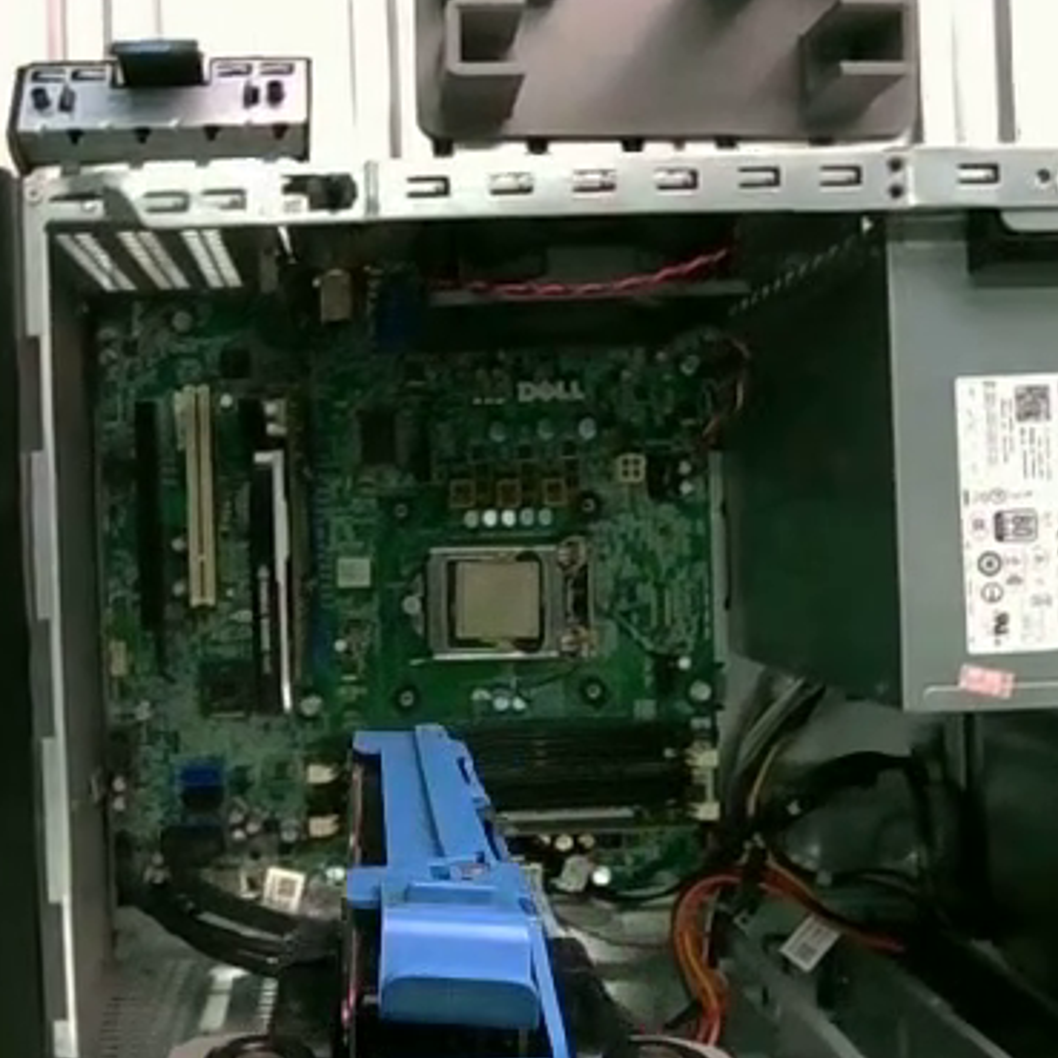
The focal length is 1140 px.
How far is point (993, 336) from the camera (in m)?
0.32
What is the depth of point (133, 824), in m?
0.45
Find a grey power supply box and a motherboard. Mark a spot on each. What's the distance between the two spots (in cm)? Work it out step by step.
Grey power supply box: pixel (953, 503), depth ≈ 31.4 cm
Motherboard: pixel (365, 531), depth ≈ 45.1 cm
Offset in the image plane ≈ 16.5 cm
Depth offset = 45.1 - 31.4 = 13.7 cm
Total distance = sqrt(offset in the image plane^2 + depth offset^2) = sqrt(16.5^2 + 13.7^2) = 21.4 cm
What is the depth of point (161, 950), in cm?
45.9
